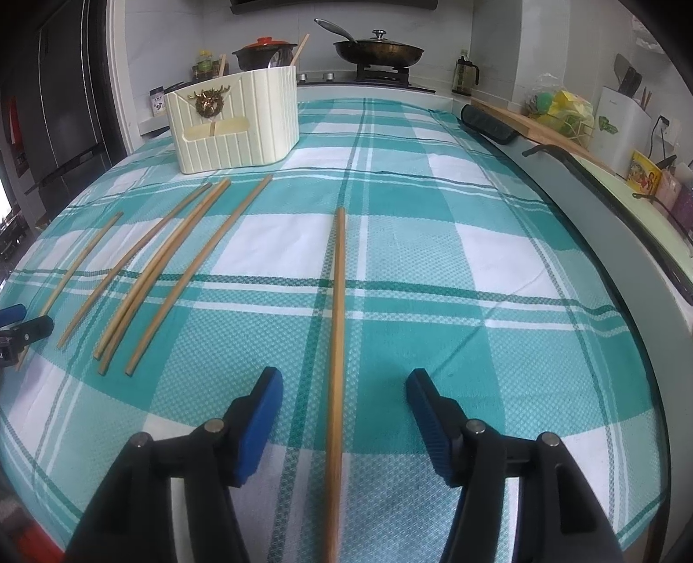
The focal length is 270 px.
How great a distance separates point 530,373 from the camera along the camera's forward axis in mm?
115

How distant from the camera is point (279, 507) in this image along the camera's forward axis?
7.5 centimetres

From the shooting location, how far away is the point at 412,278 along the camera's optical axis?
0.536 feet

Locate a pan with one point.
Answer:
(379, 51)

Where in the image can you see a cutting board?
(539,129)

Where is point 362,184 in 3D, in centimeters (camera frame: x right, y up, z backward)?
(1.6, 9.6, -25.4)

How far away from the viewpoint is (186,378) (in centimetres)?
11.2

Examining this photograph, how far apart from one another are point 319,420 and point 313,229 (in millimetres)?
137

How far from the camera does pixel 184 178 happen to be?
11.52 inches

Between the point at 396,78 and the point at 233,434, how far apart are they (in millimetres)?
1012

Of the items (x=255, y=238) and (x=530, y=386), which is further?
(x=255, y=238)

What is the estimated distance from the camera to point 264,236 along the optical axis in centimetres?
19.3

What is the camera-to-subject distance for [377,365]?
0.123m

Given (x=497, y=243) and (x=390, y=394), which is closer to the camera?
(x=390, y=394)

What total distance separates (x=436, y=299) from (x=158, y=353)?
16.4 centimetres

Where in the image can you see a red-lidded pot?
(264, 51)

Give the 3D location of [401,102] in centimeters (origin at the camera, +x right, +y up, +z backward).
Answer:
(14.8, 48.7, -60.3)

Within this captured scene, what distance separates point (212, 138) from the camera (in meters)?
0.266

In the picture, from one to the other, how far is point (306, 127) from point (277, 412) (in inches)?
18.30

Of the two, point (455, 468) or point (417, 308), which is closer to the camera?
point (455, 468)
